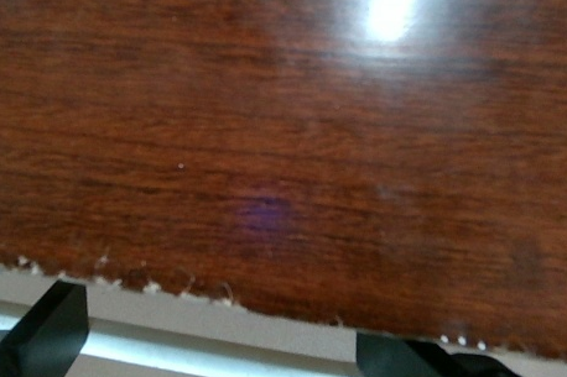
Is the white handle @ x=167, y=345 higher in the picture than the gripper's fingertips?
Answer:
No
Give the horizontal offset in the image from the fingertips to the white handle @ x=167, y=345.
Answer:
Left by 1.8 centimeters
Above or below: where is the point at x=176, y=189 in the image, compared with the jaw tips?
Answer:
Above
